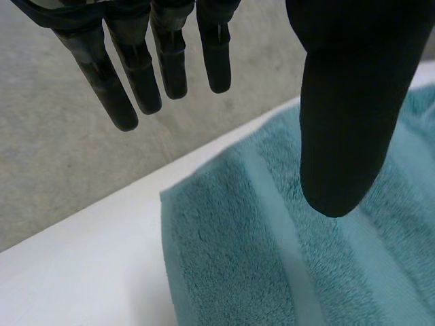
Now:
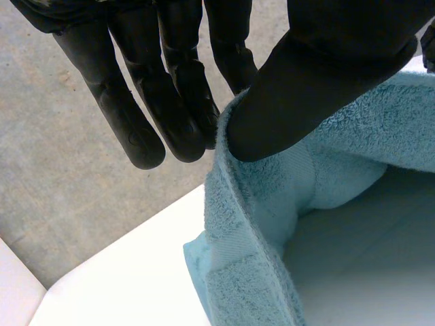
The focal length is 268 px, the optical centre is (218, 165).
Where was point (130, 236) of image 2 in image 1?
[35, 240]
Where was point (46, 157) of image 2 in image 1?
out of view
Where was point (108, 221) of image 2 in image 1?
[7, 219]
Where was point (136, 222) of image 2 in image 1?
[47, 222]
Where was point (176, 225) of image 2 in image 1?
[94, 232]
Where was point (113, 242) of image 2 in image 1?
[12, 247]
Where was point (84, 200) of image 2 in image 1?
out of view
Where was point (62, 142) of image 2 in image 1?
out of view
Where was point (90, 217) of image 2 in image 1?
out of view
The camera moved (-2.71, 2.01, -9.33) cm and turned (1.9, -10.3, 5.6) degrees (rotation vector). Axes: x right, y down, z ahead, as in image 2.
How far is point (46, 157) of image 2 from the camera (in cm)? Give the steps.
Match in image 1: out of view, so can't triangulate
Depth by eye ~ 63.4 cm
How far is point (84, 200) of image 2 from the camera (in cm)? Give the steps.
Match in image 1: out of view, so can't triangulate
Depth by eye ~ 67.0 cm
